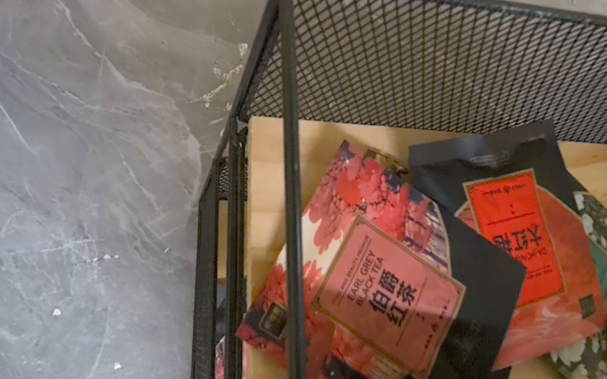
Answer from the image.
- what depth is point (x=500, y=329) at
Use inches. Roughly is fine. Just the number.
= 8
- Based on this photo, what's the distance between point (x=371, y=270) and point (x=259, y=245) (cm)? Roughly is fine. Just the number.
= 4
